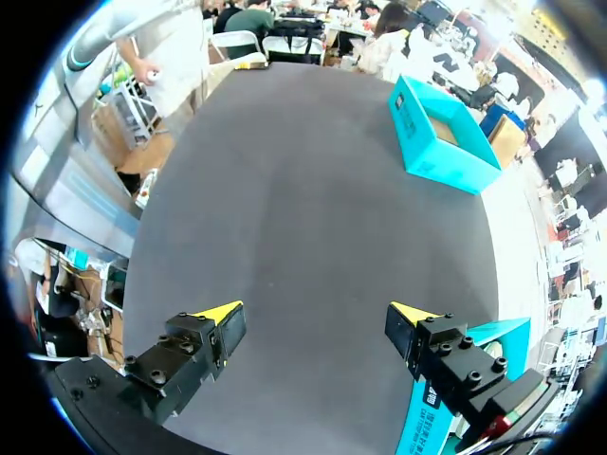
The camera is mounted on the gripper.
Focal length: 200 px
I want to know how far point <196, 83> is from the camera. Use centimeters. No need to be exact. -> Estimated at 65 cm.
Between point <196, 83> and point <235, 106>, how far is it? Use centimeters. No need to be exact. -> My estimate is 53 cm.
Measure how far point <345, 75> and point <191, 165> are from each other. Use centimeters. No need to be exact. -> ~71 cm
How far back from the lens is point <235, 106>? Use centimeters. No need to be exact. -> Roughly 49 cm from the viewpoint.
